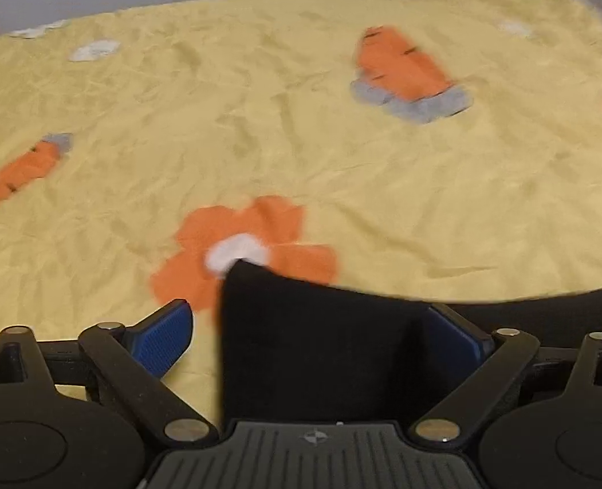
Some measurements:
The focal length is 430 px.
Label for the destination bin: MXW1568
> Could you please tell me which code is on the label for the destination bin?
MXW1568
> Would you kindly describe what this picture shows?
A gripper with blue-padded fingers is at a piece of black fabric lying on a wrinkled yellow sheet decorated with orange carrots and an orange flower.
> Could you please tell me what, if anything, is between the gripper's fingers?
Part of a black cloth
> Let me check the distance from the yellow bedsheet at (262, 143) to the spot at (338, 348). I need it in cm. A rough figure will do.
Roughly 18 centimeters in a straight line.
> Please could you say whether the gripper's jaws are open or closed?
Open
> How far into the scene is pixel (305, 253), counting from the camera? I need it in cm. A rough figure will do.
I'd say 22 centimeters.
